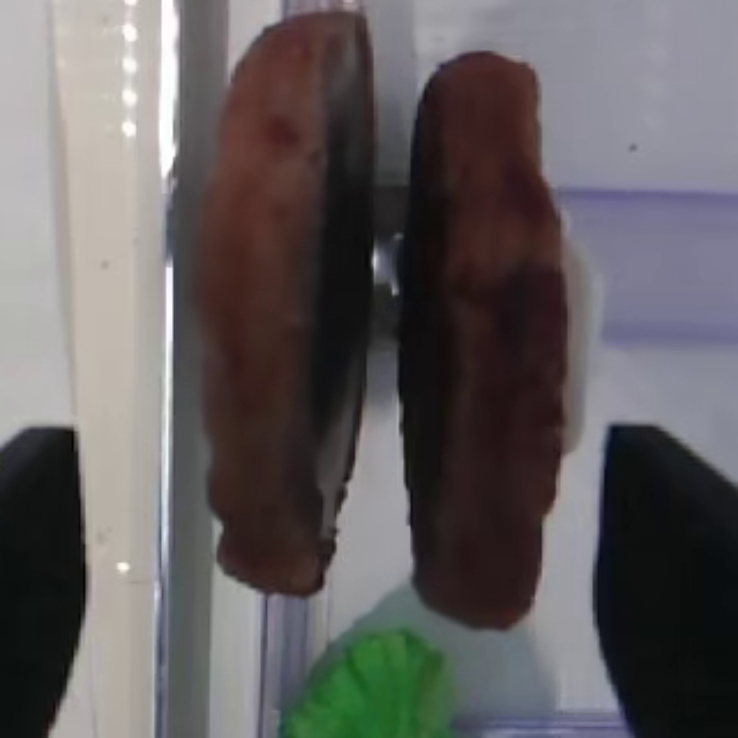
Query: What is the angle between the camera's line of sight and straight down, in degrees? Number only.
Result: 19
